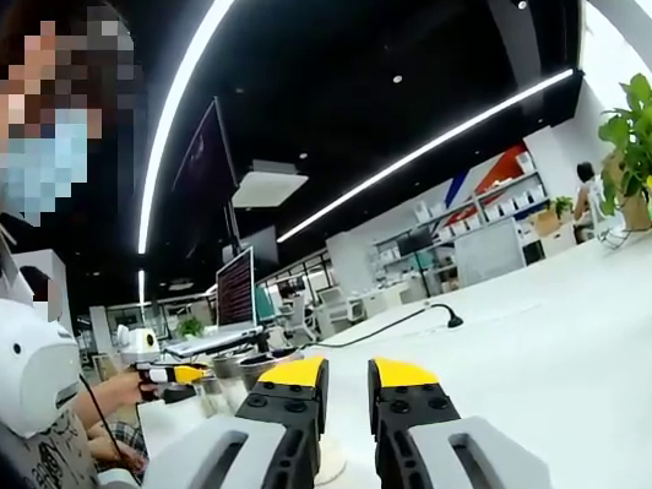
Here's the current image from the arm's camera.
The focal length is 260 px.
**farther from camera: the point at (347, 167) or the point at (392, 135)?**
The point at (347, 167)

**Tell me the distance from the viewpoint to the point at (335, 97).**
264 cm

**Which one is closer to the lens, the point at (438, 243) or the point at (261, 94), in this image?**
The point at (261, 94)

